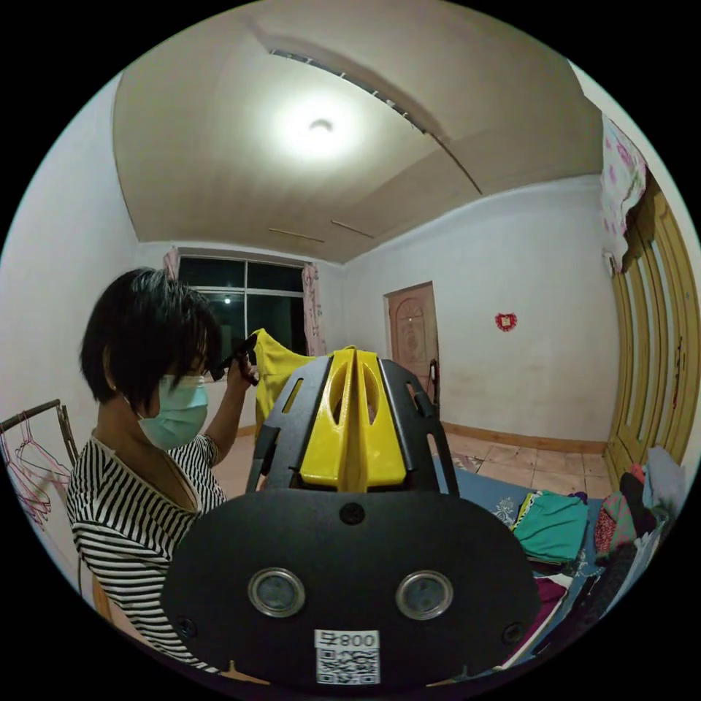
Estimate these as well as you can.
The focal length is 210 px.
Prompt: Point x=511, y=471 and point x=448, y=227: which is further from the camera?
Response: Point x=448, y=227

Prompt: If I'm looking through this camera, how far away is point x=447, y=228 in cm?
Response: Approx. 286 centimetres

Prompt: I'd like the distance from the camera to point x=354, y=201. Answer in cm.
Response: Approx. 253 centimetres

Prompt: I'd like the distance from the camera to point x=366, y=256. Answer in cm.
Response: Approx. 426 centimetres

Prompt: Find the depth of point x=261, y=293. Answer in cm.
Response: Approx. 397 centimetres

Prompt: Please report the distance between the lens and point x=323, y=236. Answer in cm.
Response: Approx. 345 centimetres

